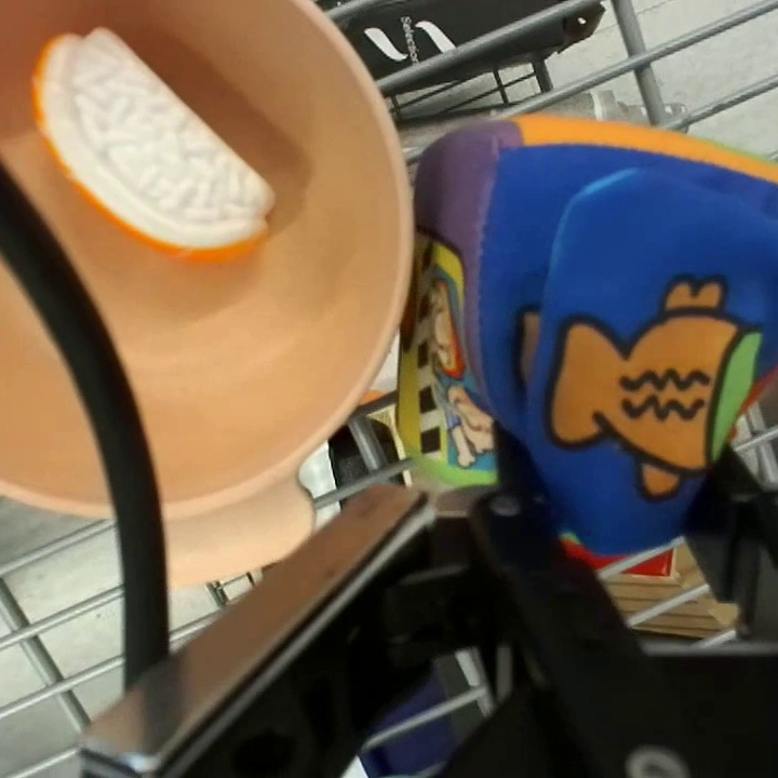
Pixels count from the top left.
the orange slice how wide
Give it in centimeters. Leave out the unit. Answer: 3.0
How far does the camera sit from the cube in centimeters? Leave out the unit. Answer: 12.8
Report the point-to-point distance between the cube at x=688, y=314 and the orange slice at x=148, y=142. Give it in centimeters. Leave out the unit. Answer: 12.4
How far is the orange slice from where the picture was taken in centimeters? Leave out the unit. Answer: 17.6
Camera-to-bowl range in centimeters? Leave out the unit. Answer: 21.1
